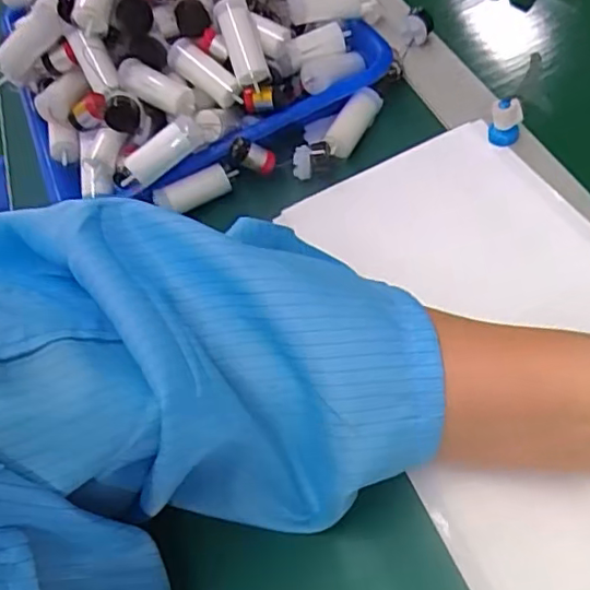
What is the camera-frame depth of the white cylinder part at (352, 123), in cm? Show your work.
Edges: (375, 90), (330, 154)
True size across the line of sight ≈ 5.2 cm
Size in pixels = √((375 - 330)² + (154 - 90)²) = 78 px
Focal length ≈ 640 px
Distance = focal length · true size / size in pixels = 640 · 5.2 / 78 = 42.7 cm
